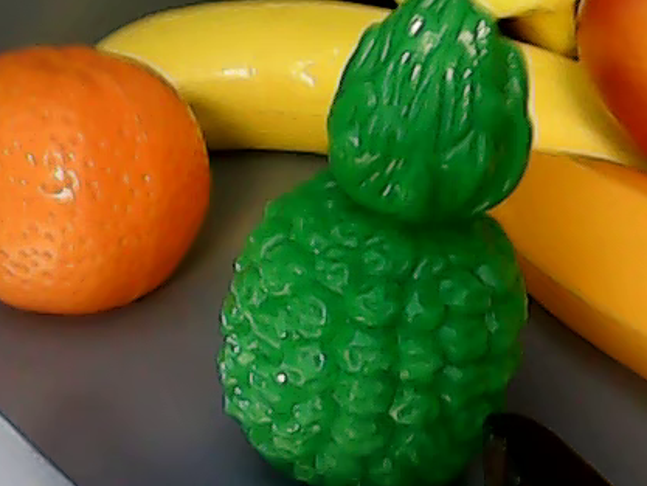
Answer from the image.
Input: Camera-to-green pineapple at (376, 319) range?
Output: about 12 cm
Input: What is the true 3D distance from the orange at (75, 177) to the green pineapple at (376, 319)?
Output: about 7 cm
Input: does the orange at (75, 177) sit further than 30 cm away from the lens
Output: no
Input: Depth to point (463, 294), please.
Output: about 12 cm
